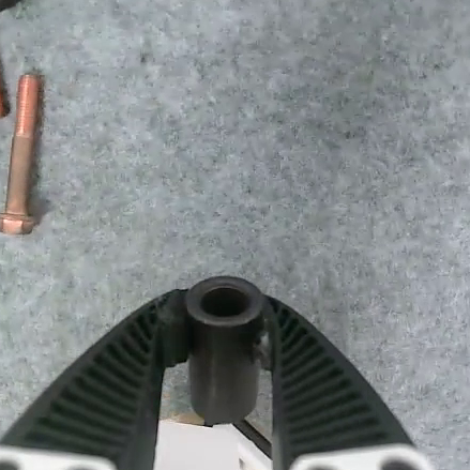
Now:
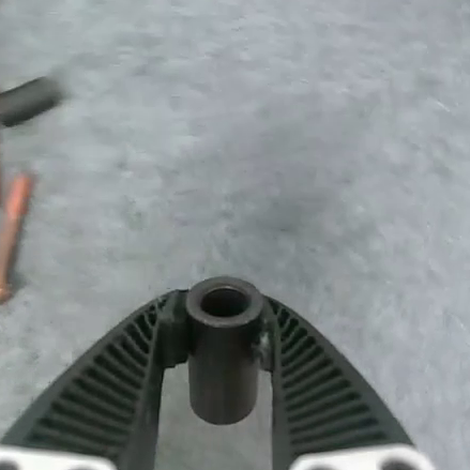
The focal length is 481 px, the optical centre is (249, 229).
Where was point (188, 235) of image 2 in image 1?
[231, 146]
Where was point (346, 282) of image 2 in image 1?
[421, 199]
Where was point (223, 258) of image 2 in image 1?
[273, 175]
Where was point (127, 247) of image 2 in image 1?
[160, 163]
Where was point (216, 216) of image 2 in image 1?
[265, 121]
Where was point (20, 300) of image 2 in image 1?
[48, 226]
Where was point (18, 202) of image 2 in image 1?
[29, 113]
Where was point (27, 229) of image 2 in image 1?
[44, 143]
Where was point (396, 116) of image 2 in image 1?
out of view
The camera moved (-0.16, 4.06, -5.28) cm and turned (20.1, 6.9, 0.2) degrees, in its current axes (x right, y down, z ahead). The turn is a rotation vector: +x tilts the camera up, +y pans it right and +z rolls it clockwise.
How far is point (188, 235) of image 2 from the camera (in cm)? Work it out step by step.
In image 1: (231, 146)
Lens distortion: small
With the camera's turn undone = (231, 146) rotated by (-20.1, -6.9, -0.2) degrees = (172, 317)
Shift in y = 317 − 235 = 82 px
Pixels from centre = 317 − 229 = 88 px
Depth = (focal length × move down − pixels from centre × move ahead) / shift = (481 × 4.06 − 88 × (-5.28)) / 82 = (1952.86 − (-464.64)) / 82 = 2417.5 / 82 = 29.5 cm
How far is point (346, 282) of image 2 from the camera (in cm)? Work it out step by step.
In image 1: (421, 199)
Lens distortion: small
With the camera's turn undone = (421, 199) rotated by (-20.1, -6.9, -0.2) degrees = (363, 369)
Shift in y = 369 − 282 = 87 px
Pixels from centre = 369 − 229 = 140 px
Depth = (focal length × move down − pixels from centre × move ahead) / shift = (481 × 4.06 − 140 × (-5.28)) / 87 = (1952.86 − (-739.2)) / 87 = 2692.06 / 87 = 30.9 cm
